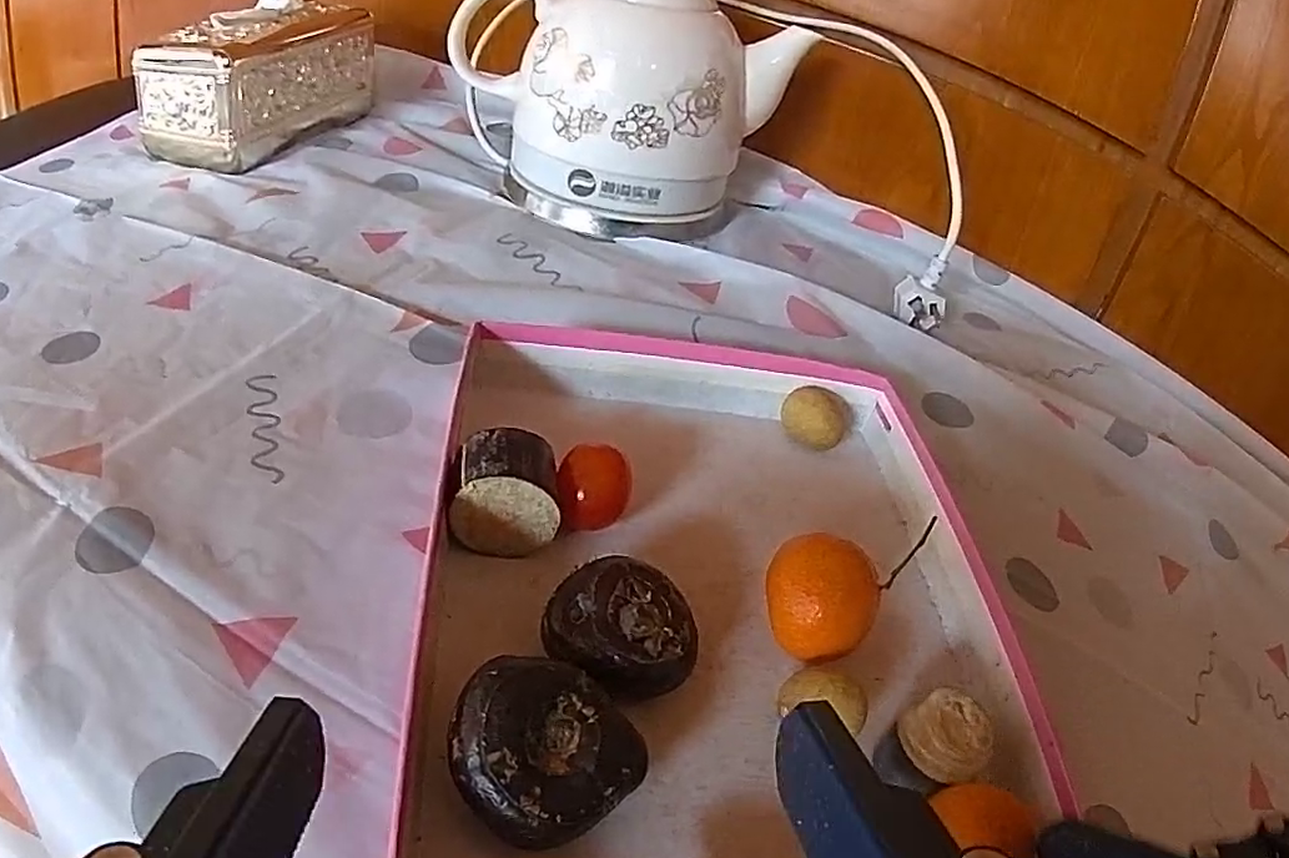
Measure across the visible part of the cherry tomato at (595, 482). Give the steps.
Physical size: about 2.9 cm
Endpoints: (595, 442), (595, 530)
Apparent size = 530 - 442 = 88 px
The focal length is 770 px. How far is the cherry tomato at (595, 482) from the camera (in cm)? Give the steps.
Depth = focal length * physical size / apparent size = 770 * 2.9 / 88 = 25.4 cm
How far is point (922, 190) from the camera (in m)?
0.476
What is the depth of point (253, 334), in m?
0.329
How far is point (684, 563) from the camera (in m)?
0.257
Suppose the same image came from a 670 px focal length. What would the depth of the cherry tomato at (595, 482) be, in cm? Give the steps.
Depth = focal length * physical size / apparent size = 670 * 2.9 / 88 = 22.1 cm
